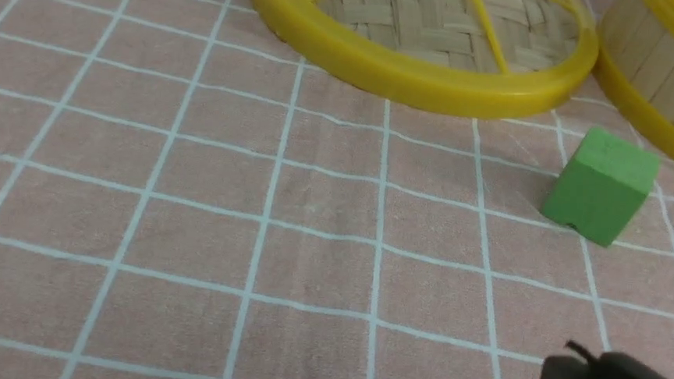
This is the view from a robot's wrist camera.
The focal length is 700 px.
When the spot at [520, 270] and the spot at [207, 320] are compared by distance to the camera, the closer is the spot at [207, 320].
Between the spot at [520, 270] and the spot at [639, 200], the distance is 60 millimeters.
As far as I can tell, the spot at [219, 144] is 313 millimeters from the camera.
The image puts the spot at [639, 200] at a depth of 312 millimeters.
Of the spot at [426, 182] and the spot at [260, 230], the camera is closer to the spot at [260, 230].
